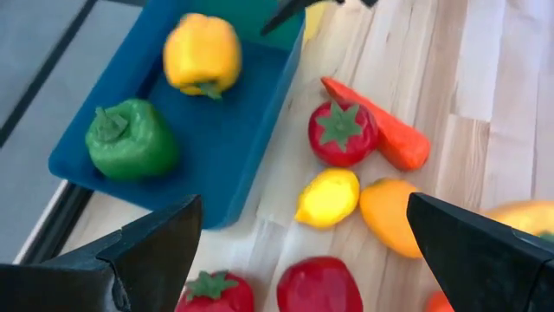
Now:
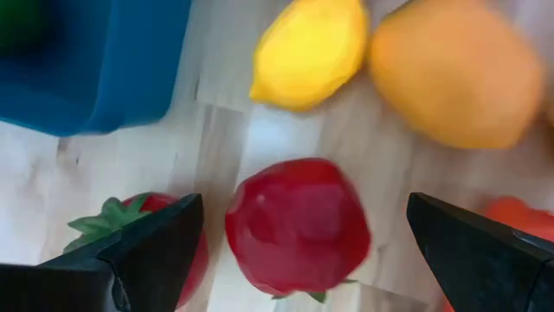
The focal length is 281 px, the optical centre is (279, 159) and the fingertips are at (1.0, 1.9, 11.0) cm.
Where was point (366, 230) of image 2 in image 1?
[361, 300]
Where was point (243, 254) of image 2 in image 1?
[290, 309]
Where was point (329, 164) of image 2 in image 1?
[339, 259]
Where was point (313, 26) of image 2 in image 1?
[332, 188]
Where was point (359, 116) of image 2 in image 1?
[354, 234]
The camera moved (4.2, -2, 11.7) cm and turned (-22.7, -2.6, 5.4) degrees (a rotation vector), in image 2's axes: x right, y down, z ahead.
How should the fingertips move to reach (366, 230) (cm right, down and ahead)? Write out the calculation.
In image 1: (361, 300)
Lens distortion: small
Without the rotation = (361, 300) rotated by (22.7, 2.6, -5.4) degrees = (373, 172)
Disparity in y = 172 - 230 = -58 px
Pixels from centre = 172 - 159 = 13 px
Depth = (focal length * move down - pixels from centre * move ahead) / disparity = (281 * (-2) - 13 * 11.7) / (-58) = (-562 - 152.1) / (-58) = -714.1 / (-58) = 12.3 cm
Right of the camera = (x - centre x) * depth / focal length = (366 - 279) * 12.3 / 281 = 3.8 cm
Down from the camera = (y - centre y) * depth / focal length = (230 - 159) * 12.3 / 281 = 3.1 cm
From the fingertips = (right, down, depth) - fingertips = (3.8, 3.1, 12.3) - (1.0, 1.9, 11.0) = (2.8, 1.2, 1.3) cm
Is that point where the fingertips would close? maybe
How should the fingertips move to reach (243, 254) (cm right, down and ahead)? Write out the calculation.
In image 1: (290, 309)
Lens distortion: small
Without the rotation = (290, 309) rotated by (22.7, 2.6, -5.4) degrees = (309, 184)
Disparity in y = 184 - 254 = -70 px
Pixels from centre = 184 - 159 = 25 px
Depth = (focal length * move down - pixels from centre * move ahead) / disparity = (281 * (-2) - 25 * 11.7) / (-70) = (-562 - 292.5) / (-70) = -854.5 / (-70) = 12.2 cm
Right of the camera = (x - centre x) * depth / focal length = (243 - 279) * 12.2 / 281 = -1.6 cm
Down from the camera = (y - centre y) * depth / focal length = (254 - 159) * 12.2 / 281 = 4.1 cm
From the fingertips = (right, down, depth) - fingertips = (-1.6, 4.1, 12.2) - (1.0, 1.9, 11.0) = (-2.6, 2.2, 1.2) cm
Is that point where the fingertips would close? no
